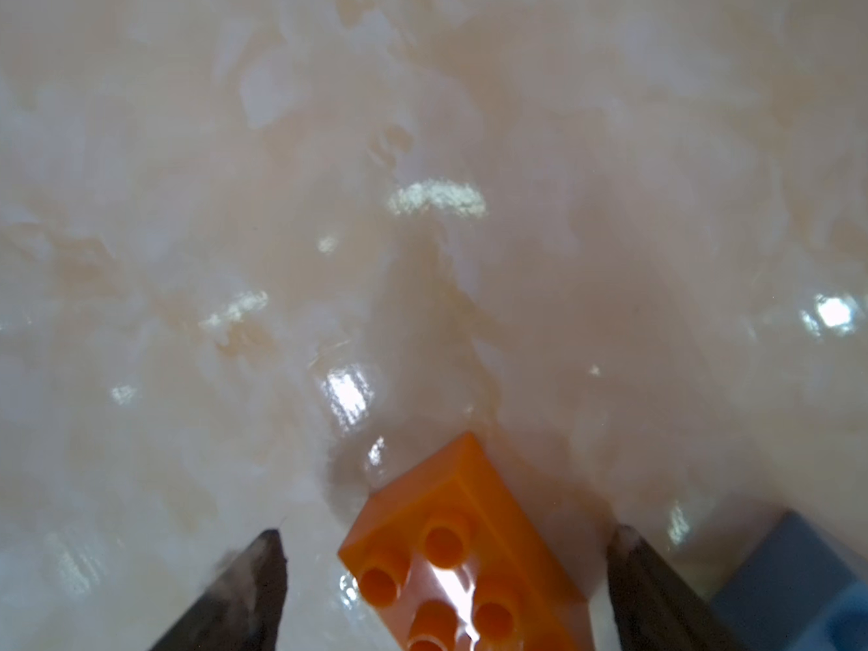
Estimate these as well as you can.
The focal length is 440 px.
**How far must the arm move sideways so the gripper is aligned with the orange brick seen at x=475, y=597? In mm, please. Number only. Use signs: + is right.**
7

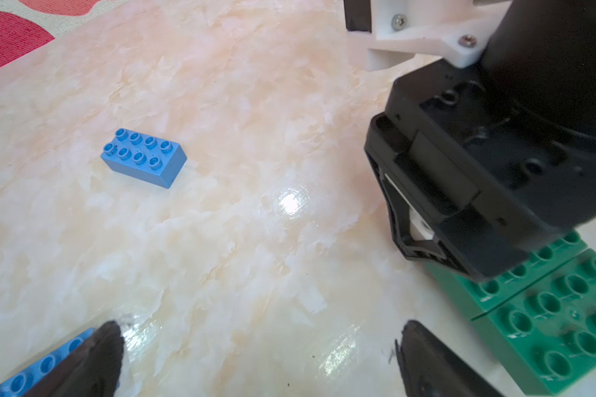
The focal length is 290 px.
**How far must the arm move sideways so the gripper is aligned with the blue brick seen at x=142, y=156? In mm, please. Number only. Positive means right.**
-97

